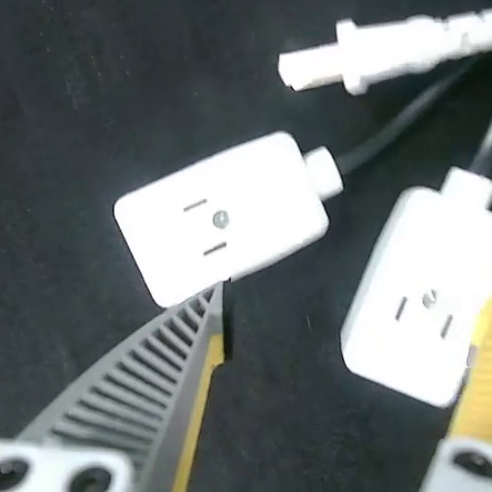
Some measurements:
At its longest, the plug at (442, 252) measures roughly 5.6 centimeters.
